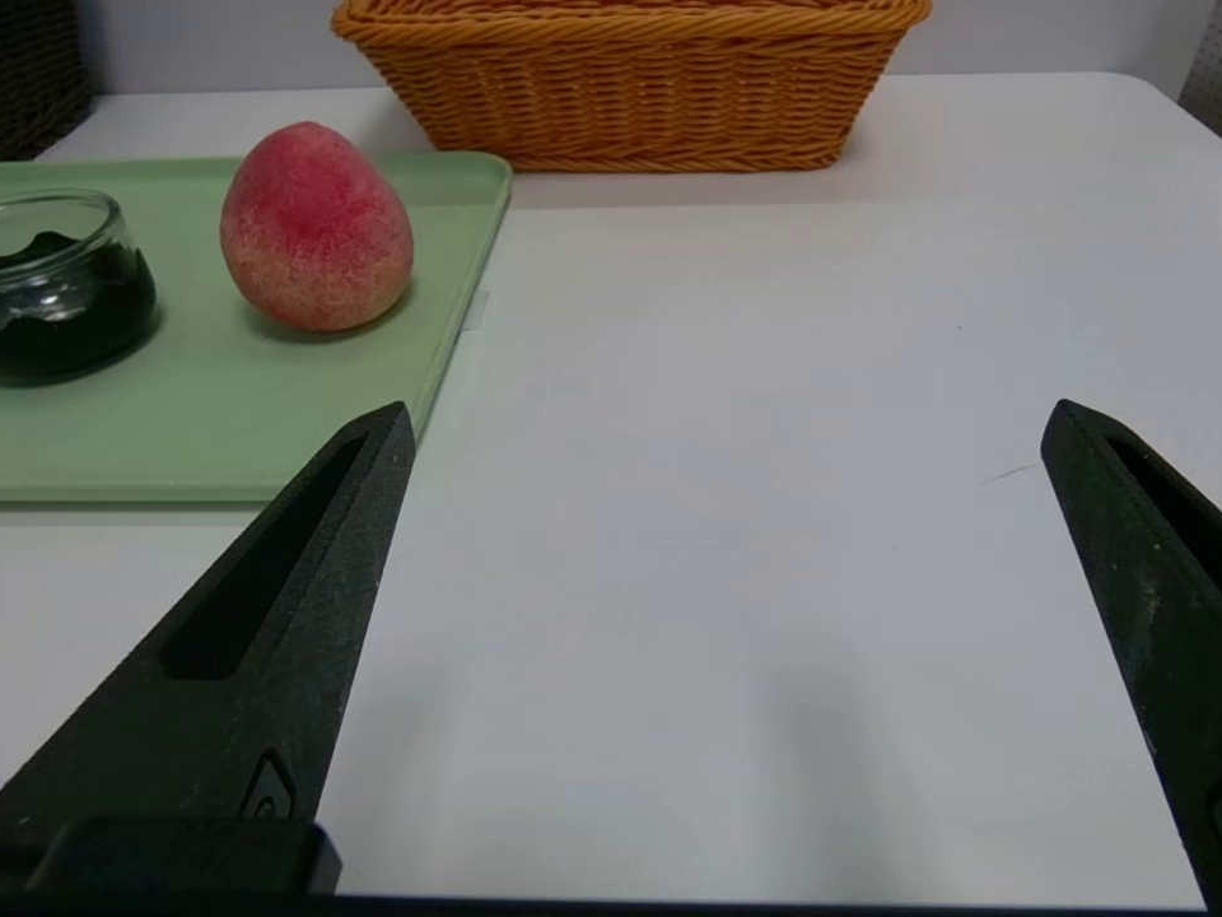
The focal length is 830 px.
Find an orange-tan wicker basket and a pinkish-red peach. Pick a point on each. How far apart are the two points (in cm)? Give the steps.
Orange-tan wicker basket: pixel (565, 84), depth: about 41.2 cm
Pinkish-red peach: pixel (317, 240), depth: about 30.2 cm
Gap in the image plane: about 13.4 cm
Depth gap = 41.2 - 30.2 = 11.0 cm
Distance = sqrt(gap in the image plane^2 + depth gap^2) = sqrt(13.4^2 + 11.0^2) = 17.3 cm
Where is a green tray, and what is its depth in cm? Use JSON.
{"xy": [192, 424], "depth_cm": 30.1}
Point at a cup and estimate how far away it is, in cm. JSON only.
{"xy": [22, 271], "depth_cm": 28.8}
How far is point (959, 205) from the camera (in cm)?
41.6
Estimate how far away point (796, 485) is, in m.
0.270
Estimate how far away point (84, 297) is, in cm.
30.7
